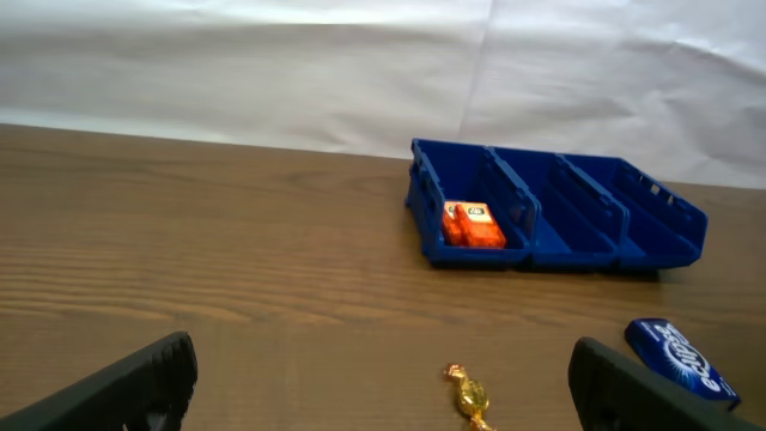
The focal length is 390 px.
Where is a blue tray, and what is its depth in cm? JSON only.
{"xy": [587, 214], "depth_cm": 42.7}
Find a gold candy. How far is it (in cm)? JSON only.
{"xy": [472, 395], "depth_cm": 26.6}
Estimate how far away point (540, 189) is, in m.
0.503
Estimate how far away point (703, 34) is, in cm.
54.0
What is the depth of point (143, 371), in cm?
8.1
